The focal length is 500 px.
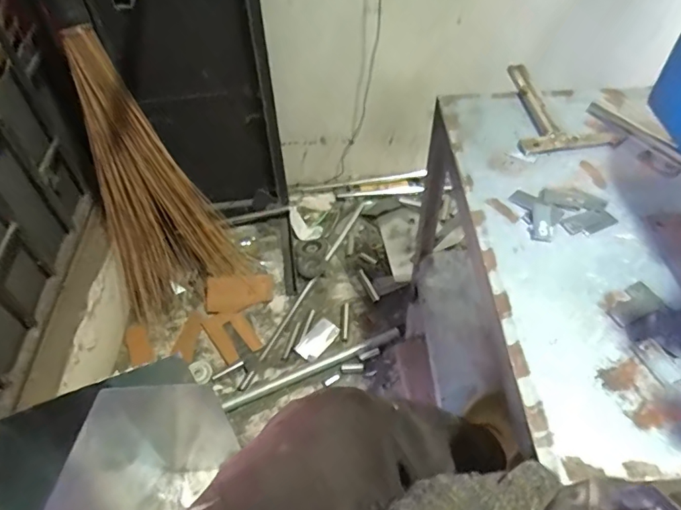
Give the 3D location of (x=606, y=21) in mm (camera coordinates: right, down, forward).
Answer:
(626, -552, 1173)

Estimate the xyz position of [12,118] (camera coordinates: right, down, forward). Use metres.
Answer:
(-0.535, -0.223, 0.811)

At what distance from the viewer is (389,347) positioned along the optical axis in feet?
3.56

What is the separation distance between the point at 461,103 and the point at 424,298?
417 millimetres

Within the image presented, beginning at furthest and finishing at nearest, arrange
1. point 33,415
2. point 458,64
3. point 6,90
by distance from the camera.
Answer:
point 458,64, point 6,90, point 33,415

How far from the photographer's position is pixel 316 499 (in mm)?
370

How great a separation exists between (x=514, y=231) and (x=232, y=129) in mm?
768

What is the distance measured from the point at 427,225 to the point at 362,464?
0.66 meters

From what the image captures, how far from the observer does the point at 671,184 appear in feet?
2.16

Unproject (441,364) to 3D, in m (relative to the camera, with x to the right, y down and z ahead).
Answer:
(0.190, 0.206, 0.935)

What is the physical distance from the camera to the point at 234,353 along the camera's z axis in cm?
108.4

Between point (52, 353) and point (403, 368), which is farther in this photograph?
point (403, 368)

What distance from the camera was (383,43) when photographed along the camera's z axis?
1.09 meters

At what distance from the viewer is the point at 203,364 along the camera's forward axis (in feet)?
3.49

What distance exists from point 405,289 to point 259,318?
347mm

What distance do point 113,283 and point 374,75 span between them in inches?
29.21

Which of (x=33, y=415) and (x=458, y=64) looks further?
(x=458, y=64)

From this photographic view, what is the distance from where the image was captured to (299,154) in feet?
4.33

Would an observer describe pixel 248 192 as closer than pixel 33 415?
No

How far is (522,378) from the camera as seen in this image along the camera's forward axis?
1.613ft

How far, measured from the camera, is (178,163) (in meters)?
1.16

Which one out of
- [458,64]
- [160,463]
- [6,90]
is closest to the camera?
[6,90]

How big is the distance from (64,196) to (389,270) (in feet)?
2.42
